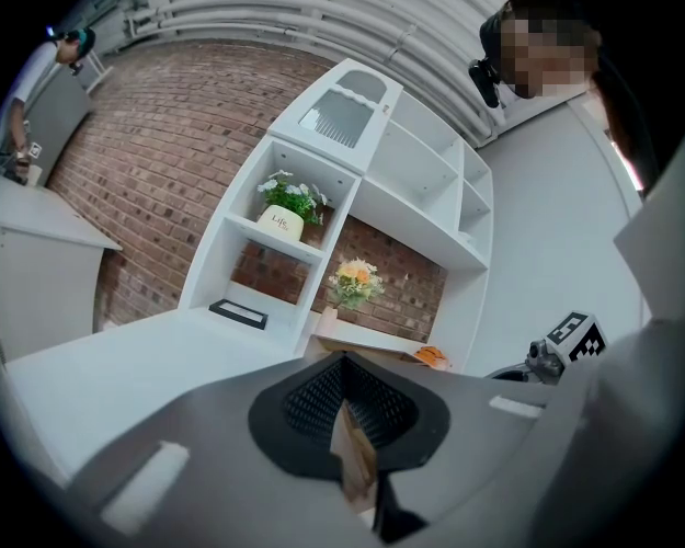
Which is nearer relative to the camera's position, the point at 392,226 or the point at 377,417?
the point at 377,417

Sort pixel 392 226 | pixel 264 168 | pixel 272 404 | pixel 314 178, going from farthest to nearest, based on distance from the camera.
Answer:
pixel 392 226, pixel 314 178, pixel 264 168, pixel 272 404

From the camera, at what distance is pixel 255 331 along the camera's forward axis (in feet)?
1.240

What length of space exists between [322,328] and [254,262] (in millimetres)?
380

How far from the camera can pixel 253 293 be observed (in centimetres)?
54.7

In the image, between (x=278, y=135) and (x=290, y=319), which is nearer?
(x=278, y=135)

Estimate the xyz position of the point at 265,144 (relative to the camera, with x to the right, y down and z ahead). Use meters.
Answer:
(-0.205, -0.346, 0.349)

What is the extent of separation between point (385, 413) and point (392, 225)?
0.655 meters

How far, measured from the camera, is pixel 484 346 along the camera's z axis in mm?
645

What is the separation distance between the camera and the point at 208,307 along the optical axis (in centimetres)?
36.7

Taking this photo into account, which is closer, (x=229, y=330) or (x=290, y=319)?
(x=229, y=330)

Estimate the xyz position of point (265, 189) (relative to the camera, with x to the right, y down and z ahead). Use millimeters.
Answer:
(-201, -221, 381)

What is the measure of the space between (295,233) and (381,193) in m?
0.287

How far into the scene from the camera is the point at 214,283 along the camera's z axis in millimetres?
397

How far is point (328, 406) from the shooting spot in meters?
0.080

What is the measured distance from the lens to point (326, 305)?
2.332 ft

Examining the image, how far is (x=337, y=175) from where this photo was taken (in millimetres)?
434

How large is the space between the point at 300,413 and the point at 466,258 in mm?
808

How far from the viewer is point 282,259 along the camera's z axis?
2.159ft

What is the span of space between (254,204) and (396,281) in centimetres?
71.3

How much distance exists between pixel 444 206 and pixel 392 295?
0.488 metres

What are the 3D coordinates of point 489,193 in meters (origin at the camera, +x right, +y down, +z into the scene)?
(0.824, -0.449, 0.687)

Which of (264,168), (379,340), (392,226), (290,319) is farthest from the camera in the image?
(379,340)
